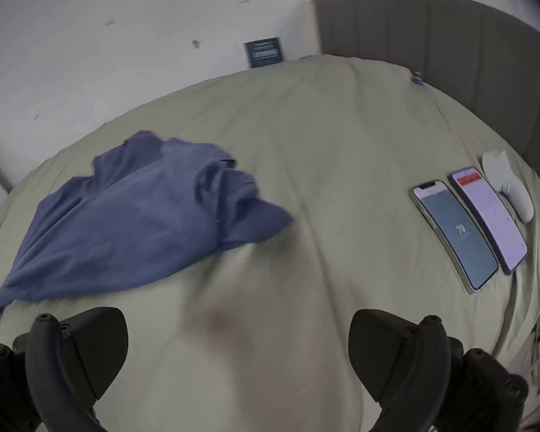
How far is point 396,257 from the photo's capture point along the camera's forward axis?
18.2cm

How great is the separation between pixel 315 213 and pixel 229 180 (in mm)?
97

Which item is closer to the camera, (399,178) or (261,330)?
(261,330)

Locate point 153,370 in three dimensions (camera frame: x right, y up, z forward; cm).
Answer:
(-9.9, -14.3, 13.3)

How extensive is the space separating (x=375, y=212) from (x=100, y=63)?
3.930ft

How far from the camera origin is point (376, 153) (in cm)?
26.5

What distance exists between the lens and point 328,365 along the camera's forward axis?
5.32 inches

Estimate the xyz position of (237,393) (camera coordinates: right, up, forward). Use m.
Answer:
(-0.020, -0.142, 0.125)

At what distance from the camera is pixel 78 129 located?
29.34 inches

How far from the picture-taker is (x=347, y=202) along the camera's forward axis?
0.224m

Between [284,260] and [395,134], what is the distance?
27.4 cm

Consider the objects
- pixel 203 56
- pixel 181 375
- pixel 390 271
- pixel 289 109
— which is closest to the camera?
pixel 181 375

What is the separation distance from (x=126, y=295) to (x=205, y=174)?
157 mm

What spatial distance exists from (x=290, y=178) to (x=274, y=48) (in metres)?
0.946

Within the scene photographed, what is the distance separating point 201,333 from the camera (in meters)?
0.157

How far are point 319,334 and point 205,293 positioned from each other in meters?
0.108

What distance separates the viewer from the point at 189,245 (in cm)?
18.6

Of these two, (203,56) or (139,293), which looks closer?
(139,293)

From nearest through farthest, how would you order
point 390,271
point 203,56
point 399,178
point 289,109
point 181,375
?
point 181,375 → point 390,271 → point 399,178 → point 289,109 → point 203,56

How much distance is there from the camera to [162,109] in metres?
0.478

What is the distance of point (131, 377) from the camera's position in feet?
0.414

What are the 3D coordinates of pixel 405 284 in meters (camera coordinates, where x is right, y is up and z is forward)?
(0.130, -0.064, 0.166)
